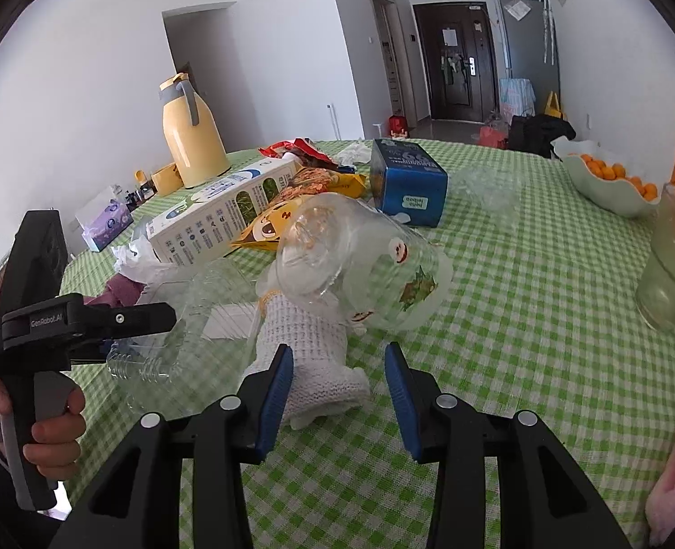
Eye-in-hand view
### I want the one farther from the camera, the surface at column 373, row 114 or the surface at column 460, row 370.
Of the two, the surface at column 373, row 114 and the surface at column 460, row 370, the farther is the surface at column 373, row 114.

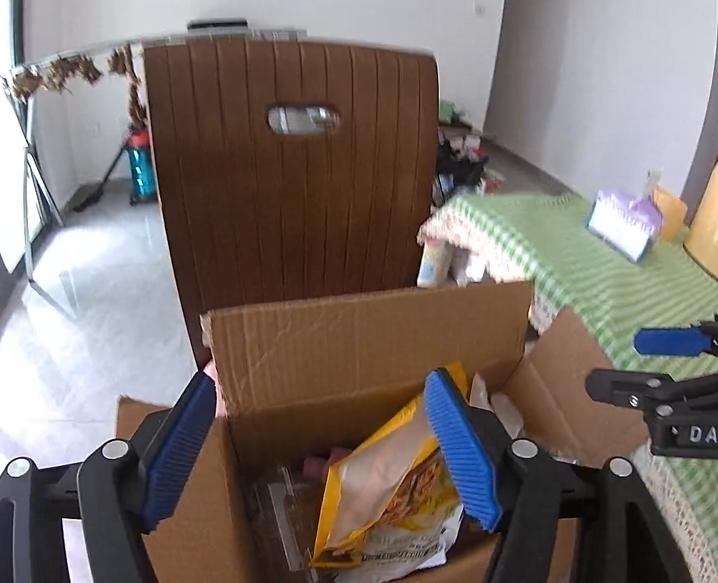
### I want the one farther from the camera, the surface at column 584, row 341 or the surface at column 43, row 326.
Of the two, the surface at column 584, row 341 and the surface at column 43, row 326, the farther is the surface at column 43, row 326.

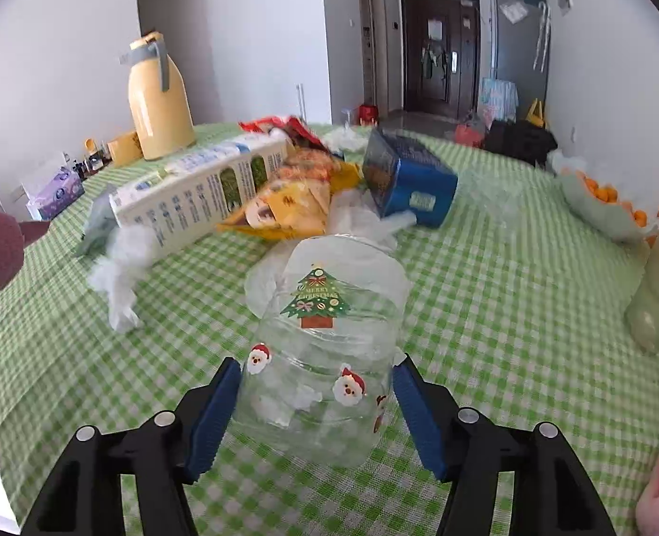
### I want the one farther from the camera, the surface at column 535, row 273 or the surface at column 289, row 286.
Of the two, the surface at column 535, row 273 and the surface at column 289, row 286, the farther is the surface at column 535, row 273.

